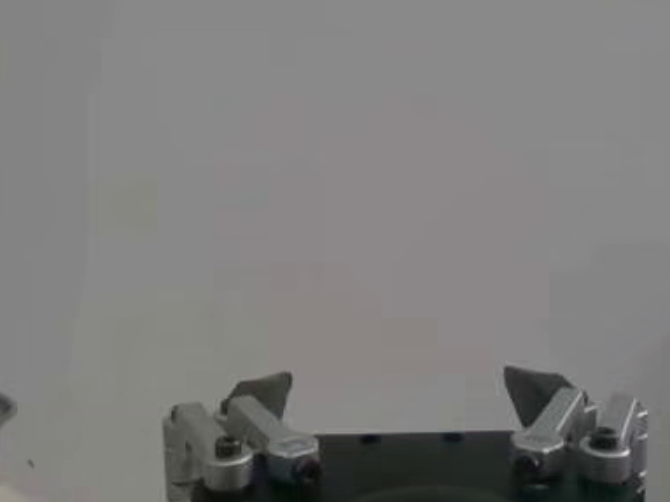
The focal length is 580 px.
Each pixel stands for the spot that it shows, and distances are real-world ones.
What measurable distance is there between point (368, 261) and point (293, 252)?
0.07 m

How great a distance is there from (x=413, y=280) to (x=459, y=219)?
7.9 cm

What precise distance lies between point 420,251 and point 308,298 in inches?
4.74

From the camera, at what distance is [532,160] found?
23.16 inches

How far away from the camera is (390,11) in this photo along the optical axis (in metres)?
0.61

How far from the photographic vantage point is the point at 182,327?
0.57m

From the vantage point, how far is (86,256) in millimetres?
583

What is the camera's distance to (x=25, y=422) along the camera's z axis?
0.56 meters

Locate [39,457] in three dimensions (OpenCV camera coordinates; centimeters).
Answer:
(-27.1, 19.0, 54.9)

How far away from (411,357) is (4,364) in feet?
1.26

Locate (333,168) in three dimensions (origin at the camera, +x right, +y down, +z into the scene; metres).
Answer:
(-0.001, -0.083, 0.590)

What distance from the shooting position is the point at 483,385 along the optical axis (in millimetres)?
551

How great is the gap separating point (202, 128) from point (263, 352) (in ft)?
0.77

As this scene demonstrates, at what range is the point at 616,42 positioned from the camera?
60.9 centimetres

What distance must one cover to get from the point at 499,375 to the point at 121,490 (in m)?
0.37

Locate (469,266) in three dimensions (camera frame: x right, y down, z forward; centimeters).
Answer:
(13.6, 1.6, 57.1)

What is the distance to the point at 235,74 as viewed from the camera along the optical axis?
1.998 feet

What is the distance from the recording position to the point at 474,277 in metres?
0.57
